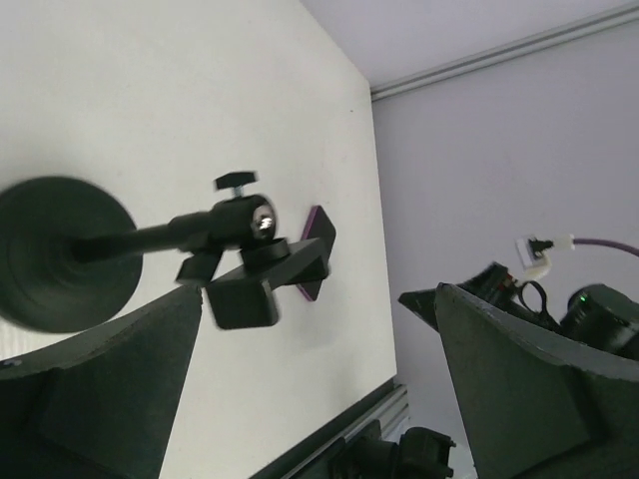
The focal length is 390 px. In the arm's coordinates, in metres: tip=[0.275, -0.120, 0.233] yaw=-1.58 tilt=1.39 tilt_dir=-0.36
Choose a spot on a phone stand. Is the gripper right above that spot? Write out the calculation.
Phone stand: at (240, 225)
Going straight down, the gripper lands at: (22, 319)
Error right in the picture ≈ 0.013 m
Error up in the picture ≈ 0.039 m
Picture right, in the arm's axes = (cos(yaw), sin(yaw)) = (cos(-1.58), sin(-1.58)) = (-0.009, -1.000)
Picture up, in the arm's axes = (-sin(yaw), cos(yaw)) = (1.000, -0.009)
Move = error right × picture right + error up × picture up = 0.013 × (-0.009, -1.000) + 0.039 × (1.000, -0.009) = (0.039, -0.013) m
Goal = tip + move = (0.275, -0.120) + (0.039, -0.013) = (0.314, -0.133) m
Length of the move = √(0.039² + (-0.013)²) = 0.041 m
Lined up (within 0.02 m)? 0.041 ≥ 0.02, so no
